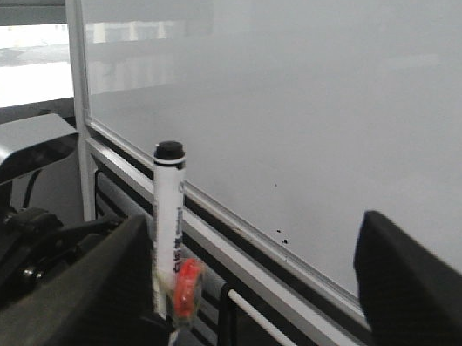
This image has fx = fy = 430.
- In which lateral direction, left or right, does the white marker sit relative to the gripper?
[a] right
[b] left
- [b]
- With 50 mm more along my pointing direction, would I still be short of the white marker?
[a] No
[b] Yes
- [b]
